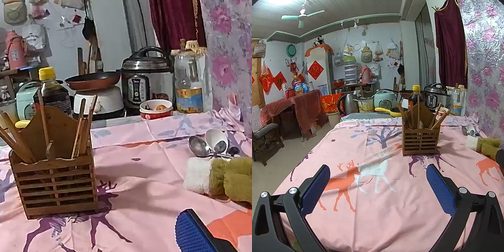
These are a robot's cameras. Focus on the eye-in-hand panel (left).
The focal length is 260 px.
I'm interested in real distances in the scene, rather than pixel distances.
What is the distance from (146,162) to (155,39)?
85.8cm

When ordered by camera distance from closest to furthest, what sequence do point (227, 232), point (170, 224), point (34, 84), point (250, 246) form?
point (250, 246) → point (227, 232) → point (170, 224) → point (34, 84)

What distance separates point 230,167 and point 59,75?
243.0 centimetres

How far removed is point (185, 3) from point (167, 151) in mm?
506

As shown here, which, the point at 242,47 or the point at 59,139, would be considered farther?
the point at 242,47

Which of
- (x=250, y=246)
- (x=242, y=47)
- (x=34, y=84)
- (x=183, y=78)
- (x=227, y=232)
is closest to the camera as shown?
(x=250, y=246)

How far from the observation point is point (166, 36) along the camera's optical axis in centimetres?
121.4

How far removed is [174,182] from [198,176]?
0.071 meters

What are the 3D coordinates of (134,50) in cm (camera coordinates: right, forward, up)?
(10.1, 247.9, 74.1)

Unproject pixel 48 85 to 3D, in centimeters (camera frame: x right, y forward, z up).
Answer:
(-15.6, 50.5, 8.5)

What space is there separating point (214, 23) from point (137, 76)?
0.443 metres

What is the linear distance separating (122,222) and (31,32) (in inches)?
94.44

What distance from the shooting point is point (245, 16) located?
1.920ft

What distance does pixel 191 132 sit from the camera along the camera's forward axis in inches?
30.59

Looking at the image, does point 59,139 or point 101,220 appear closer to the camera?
point 101,220

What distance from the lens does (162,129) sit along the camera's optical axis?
81.8 cm

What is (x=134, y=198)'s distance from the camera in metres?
0.477

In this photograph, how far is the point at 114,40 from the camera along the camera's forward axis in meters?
2.416

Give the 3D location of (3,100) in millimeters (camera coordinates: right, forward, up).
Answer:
(-1096, 2121, 247)

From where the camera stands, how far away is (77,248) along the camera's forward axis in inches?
14.34

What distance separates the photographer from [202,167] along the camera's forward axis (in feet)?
1.531

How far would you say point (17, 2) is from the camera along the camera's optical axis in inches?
88.81

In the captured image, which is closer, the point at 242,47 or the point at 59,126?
the point at 59,126
